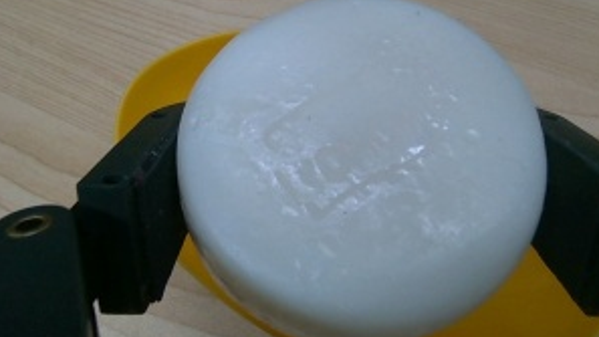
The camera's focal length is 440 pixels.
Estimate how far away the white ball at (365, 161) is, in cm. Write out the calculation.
Actual span ≈ 6.3 cm
Edge pixels: (232, 295), (485, 43)
Span in pixels = √((485 − 232)² + (295 − 43)²) = 357 px
Distance = focal length × actual span / span in pixels = 440 × 6.3 / 357 = 7.8 cm
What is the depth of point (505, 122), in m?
0.075
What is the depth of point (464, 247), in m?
0.066
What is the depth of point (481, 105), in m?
0.075
